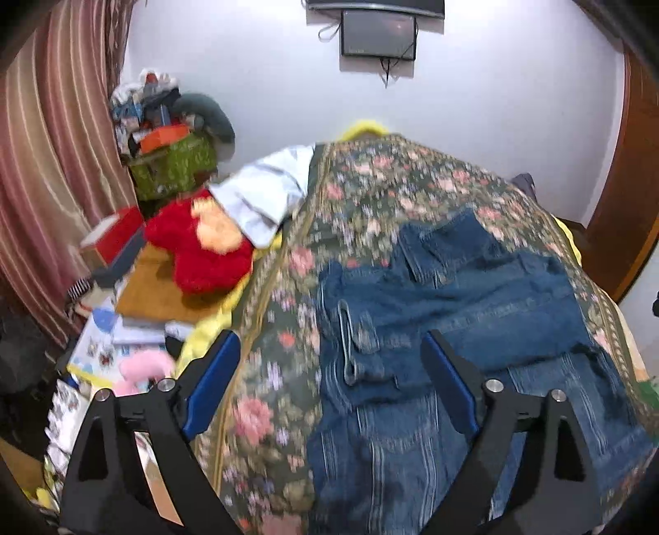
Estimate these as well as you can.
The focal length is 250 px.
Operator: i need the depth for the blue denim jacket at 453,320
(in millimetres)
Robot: Looking through the camera, the blue denim jacket at 453,320 is about 344 millimetres away.
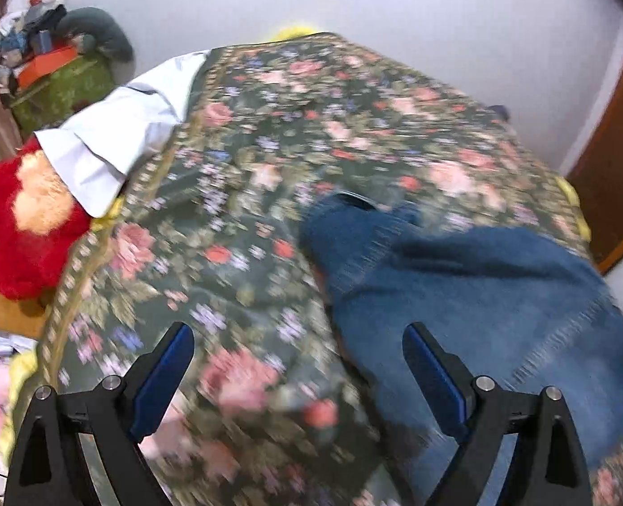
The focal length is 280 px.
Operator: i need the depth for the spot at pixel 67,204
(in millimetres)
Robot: Looking through the camera, the spot at pixel 67,204 is about 248 millimetres away.
